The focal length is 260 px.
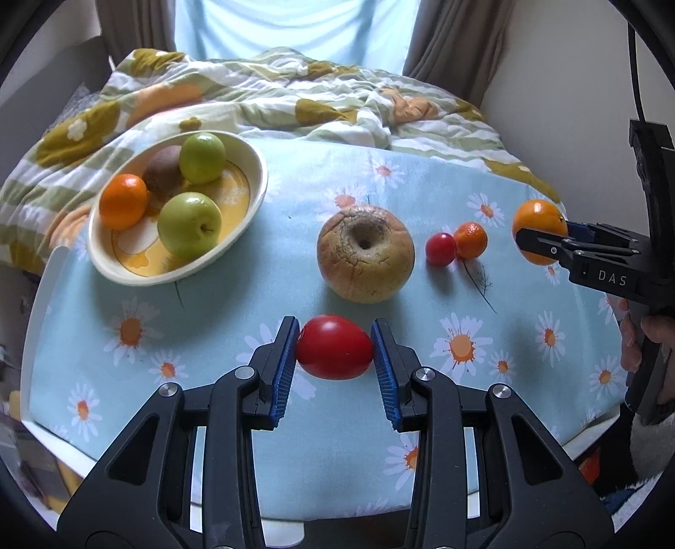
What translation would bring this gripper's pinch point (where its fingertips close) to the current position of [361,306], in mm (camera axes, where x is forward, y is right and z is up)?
(77, 21, -4)

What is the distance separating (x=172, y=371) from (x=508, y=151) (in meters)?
1.311

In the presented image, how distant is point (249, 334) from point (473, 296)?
0.205 meters

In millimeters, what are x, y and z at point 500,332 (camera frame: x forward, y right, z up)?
(209, 159, -73)

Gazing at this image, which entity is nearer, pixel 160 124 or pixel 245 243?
pixel 245 243

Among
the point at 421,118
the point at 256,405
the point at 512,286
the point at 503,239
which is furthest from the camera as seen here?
the point at 421,118

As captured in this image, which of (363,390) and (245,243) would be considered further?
(245,243)

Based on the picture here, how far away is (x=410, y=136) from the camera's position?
28.18 inches

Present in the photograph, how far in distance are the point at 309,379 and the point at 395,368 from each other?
0.113 m

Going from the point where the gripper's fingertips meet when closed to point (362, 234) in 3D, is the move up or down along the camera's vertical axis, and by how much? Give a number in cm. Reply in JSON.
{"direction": "up", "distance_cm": 5.1}

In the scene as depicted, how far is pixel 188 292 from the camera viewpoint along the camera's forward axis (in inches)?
7.56

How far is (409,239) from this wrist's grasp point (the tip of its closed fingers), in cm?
8.4

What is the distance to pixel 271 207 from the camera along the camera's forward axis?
0.814 feet

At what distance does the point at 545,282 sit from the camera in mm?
250

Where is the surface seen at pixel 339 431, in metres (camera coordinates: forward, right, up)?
(0.154, 0.003, -0.122)

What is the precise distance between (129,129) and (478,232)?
2.966ft

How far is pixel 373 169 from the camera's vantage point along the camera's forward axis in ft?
0.983

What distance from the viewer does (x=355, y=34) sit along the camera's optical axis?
3.305 feet

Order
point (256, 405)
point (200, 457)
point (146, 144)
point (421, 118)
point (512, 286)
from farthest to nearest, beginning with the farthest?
point (421, 118)
point (146, 144)
point (512, 286)
point (200, 457)
point (256, 405)

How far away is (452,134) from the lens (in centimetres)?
74.7

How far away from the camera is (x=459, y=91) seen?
43.54 inches

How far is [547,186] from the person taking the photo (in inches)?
19.58

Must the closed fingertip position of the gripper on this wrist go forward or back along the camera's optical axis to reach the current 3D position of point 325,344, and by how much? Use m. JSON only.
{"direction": "back", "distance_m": 0.029}

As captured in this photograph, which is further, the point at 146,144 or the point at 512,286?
the point at 146,144

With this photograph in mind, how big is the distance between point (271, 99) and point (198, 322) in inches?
27.06

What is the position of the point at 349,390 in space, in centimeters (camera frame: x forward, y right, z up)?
(17.2, 1.0, -9.6)

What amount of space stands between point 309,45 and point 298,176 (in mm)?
1304
